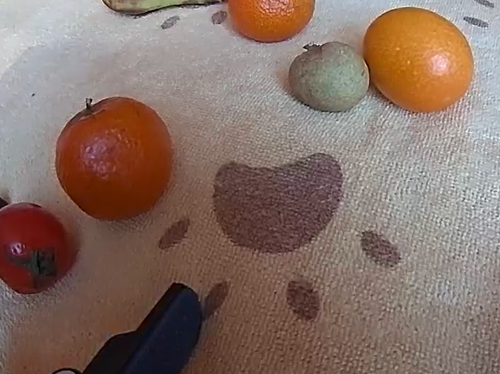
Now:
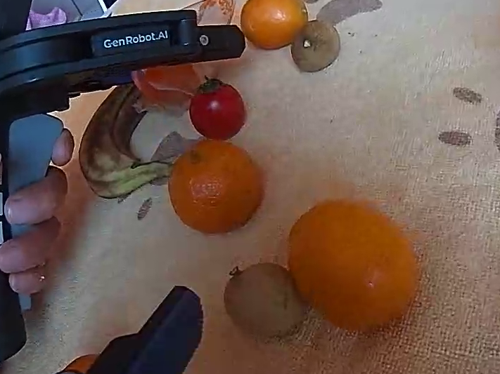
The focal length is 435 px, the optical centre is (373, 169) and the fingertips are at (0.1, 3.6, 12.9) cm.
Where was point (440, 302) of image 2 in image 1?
[480, 106]
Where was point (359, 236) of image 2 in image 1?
[433, 30]
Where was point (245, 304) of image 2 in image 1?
[315, 72]
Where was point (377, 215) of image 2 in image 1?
[450, 22]
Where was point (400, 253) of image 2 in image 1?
[462, 55]
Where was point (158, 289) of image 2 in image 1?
[195, 76]
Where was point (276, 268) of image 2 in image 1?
[349, 48]
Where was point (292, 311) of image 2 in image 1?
[358, 85]
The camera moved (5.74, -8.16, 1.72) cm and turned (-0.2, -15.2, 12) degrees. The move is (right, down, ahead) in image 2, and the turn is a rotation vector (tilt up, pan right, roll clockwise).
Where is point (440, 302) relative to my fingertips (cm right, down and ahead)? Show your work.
Same point in image 1: (480, 106)
Lens distortion: small
Without the rotation = (480, 106) rotated by (0.2, 15.2, -12) degrees = (595, 62)
Disparity in y = 62 - 302 = -240 px
Pixels from centre = 62 - 169 = -107 px
Depth = (focal length * move down - pixels from centre * move ahead) / disparity = (435 * (-8.16) - (-107) * 1.72) / (-240) = (-3549.6 - (-184.04)) / (-240) = -3365.56 / (-240) = 14.0 cm
Right of the camera ~ 2.3 cm
Down from the camera ~ 4.5 cm
From the fingertips = (right, down, depth) - fingertips = (2.3, 4.5, 14.0) - (0.1, 3.6, 12.9) = (2.2, 0.9, 1.1) cm
Between the fingers? maybe
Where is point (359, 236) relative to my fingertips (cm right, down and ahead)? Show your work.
Same point in image 1: (433, 30)
Lens distortion: small
Without the rotation = (433, 30) rotated by (0.2, 15.2, -12) degrees = (524, -4)
Disparity in y = -4 - 236 = -240 px
Pixels from centre = -4 - 169 = -173 px
Depth = (focal length * move down - pixels from centre * move ahead) / disparity = (435 * (-8.16) - (-173) * 1.72) / (-240) = (-3549.6 - (-297.56)) / (-240) = -3252.04 / (-240) = 13.6 cm
Right of the camera = (x - centre x) * depth / focal length = (359 - 373) * 13.6 / 435 = -0.4 cm
Down from the camera = (y - centre y) * depth / focal length = (236 - 169) * 13.6 / 435 = 2.1 cm
From the fingertips = (right, down, depth) - fingertips = (-0.4, 2.1, 13.6) - (0.1, 3.6, 12.9) = (-0.5, -1.5, 0.7) cm
Between the fingers? maybe
